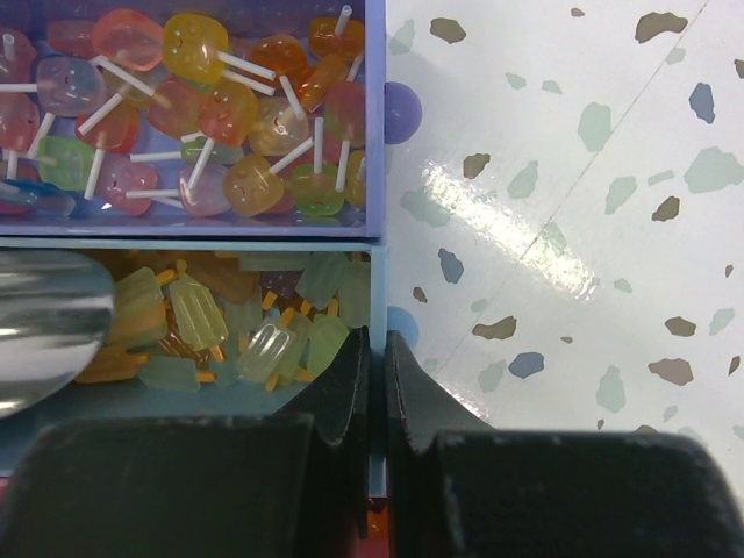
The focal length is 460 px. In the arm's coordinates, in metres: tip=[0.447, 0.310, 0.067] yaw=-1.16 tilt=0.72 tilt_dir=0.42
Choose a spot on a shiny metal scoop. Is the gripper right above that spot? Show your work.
Shiny metal scoop: at (55, 291)
Where the gripper would land: (379, 309)
Offset right in the image ≈ -0.103 m
Offset up in the image ≈ 0.018 m
Image right, in the arm's axes = (cos(yaw), sin(yaw)) = (cos(-1.16), sin(-1.16)) = (0.399, -0.917)
Image up, in the arm's axes = (-sin(yaw), cos(yaw)) = (0.917, 0.399)
Move = offset right × image right + offset up × image up = -0.103 × (0.399, -0.917) + 0.018 × (0.917, 0.399) = (-0.025, 0.102) m
New position = tip + move = (0.447, 0.310) + (-0.025, 0.102) = (0.422, 0.412) m
Distance to move = √((-0.025)² + 0.102²) = 0.105 m
Lined up (within 0.02 m)? 0.105 ≥ 0.02, so no
